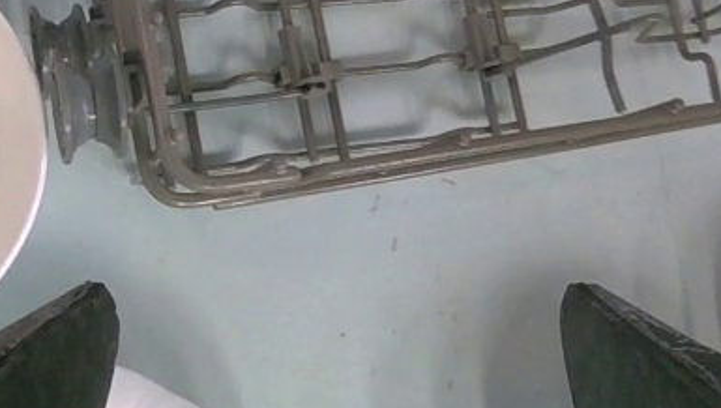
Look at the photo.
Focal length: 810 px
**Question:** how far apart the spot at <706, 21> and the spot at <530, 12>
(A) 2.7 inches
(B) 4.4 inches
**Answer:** (B)

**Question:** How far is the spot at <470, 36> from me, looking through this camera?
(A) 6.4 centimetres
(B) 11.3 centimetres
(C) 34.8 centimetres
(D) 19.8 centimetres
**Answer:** (C)

